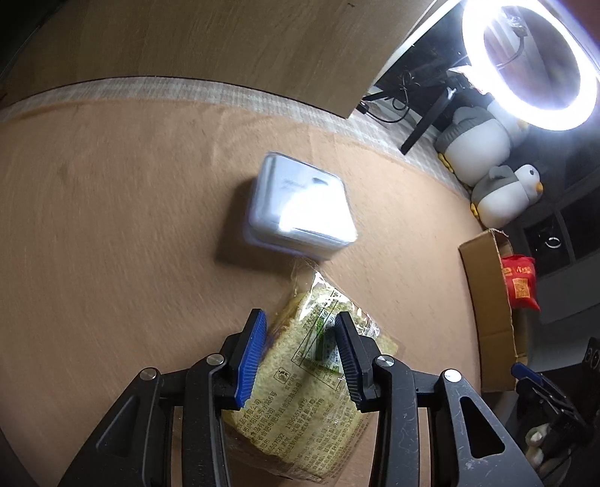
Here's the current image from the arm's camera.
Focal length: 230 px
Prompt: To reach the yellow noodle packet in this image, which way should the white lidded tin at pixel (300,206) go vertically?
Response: Down.

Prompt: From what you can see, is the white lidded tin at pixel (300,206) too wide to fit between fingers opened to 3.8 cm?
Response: Yes.

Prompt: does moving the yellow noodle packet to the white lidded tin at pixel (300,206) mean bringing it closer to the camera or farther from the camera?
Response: Farther.

